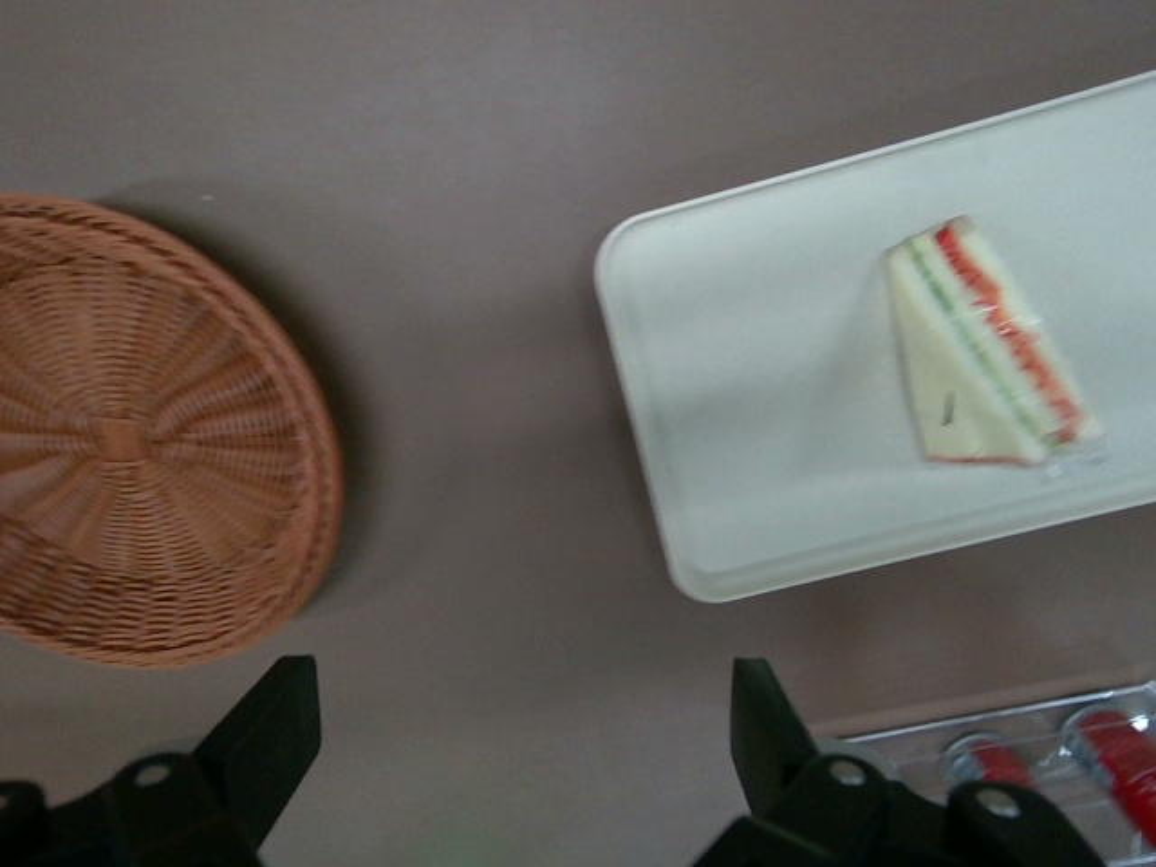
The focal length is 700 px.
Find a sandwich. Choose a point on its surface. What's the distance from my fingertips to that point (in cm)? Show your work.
Where the fingertips would meet: pixel (530, 667), depth ≈ 16.3 cm
Sandwich: pixel (985, 347), depth ≈ 37.0 cm
Forward = object depth − fingertip depth = 37.0 − 16.3 = 20.7 cm
Right of the fingertips ≈ 22.6 cm
Down from the fingertips ≈ -10.3 cm
Distance = √(forward² + right² + down²) = √(20.7² + 22.6² + (-10.3)²) = 32.3 cm
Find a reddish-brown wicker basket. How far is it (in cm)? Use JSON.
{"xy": [127, 434], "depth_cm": 43.7}
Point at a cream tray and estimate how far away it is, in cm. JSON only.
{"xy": [759, 452], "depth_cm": 45.8}
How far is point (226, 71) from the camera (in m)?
0.38
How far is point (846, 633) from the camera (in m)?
0.51
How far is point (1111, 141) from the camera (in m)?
0.39
